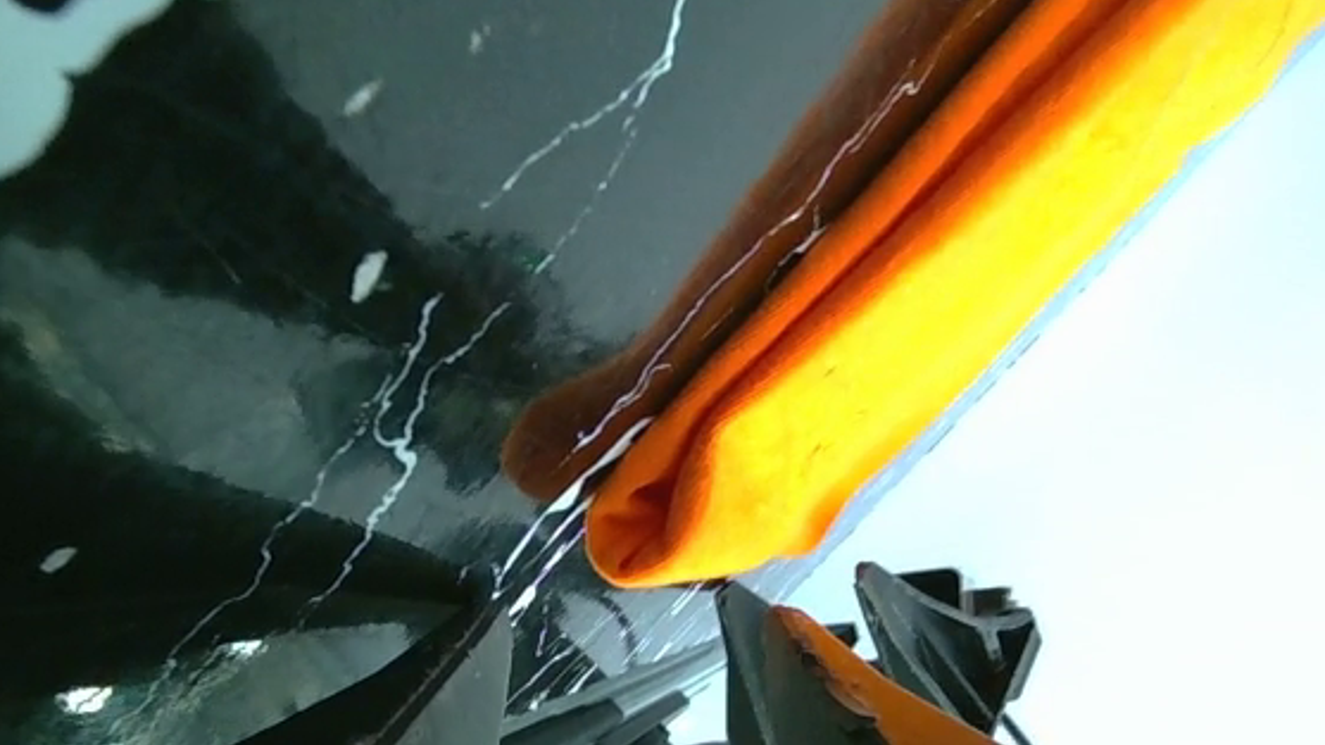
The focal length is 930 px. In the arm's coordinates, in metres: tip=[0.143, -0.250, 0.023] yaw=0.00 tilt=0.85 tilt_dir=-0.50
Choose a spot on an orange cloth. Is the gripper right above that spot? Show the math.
Orange cloth: at (1162, 32)
Spot straight below the gripper: (546, 549)
Gap right in the picture: about 0.104 m
Gap up in the picture: about 0.050 m
Picture right, in the arm's axes = (cos(yaw), sin(yaw)) = (cos(0.00), sin(0.00)) = (1.000, 0.000)
Picture up, in the arm's axes = (-sin(yaw), cos(yaw)) = (0.000, 1.000)
Move = gap right * picture right + gap up * picture up = 0.104 * (1.000, 0.000) + 0.050 * (0.000, 1.000) = (0.104, 0.050) m
Goal = tip + move = (0.143, -0.250) + (0.104, 0.050) = (0.247, -0.200) m
Distance to move = sqrt(0.104^2 + 0.050^2) = 0.115 m
Lined up (within 0.02 m)? 0.115 >= 0.02, so no
